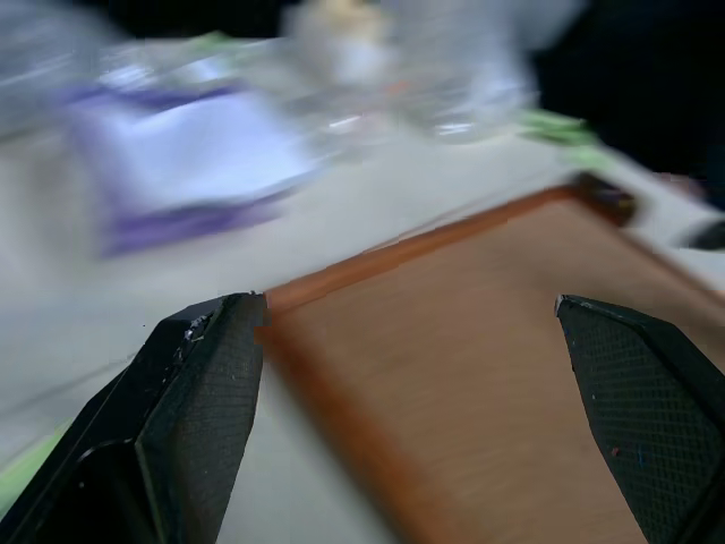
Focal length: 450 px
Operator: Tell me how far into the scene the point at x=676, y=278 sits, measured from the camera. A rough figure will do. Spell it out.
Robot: forty centimetres
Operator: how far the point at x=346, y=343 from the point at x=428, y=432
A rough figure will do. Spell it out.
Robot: six centimetres
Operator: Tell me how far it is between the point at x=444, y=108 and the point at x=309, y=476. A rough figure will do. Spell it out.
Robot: forty-four centimetres
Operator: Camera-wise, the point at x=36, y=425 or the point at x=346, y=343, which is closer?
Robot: the point at x=36, y=425
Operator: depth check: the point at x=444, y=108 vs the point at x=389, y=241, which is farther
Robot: the point at x=444, y=108
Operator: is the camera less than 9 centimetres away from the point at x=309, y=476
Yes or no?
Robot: no
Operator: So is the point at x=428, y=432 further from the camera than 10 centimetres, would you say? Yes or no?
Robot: yes
